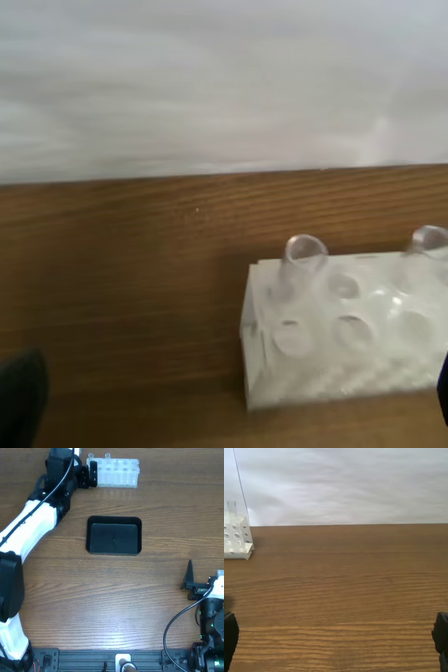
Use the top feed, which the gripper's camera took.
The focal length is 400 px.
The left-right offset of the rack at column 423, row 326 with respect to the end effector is 8.4 cm right.
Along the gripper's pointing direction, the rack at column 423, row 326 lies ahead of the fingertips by 8.9 cm.
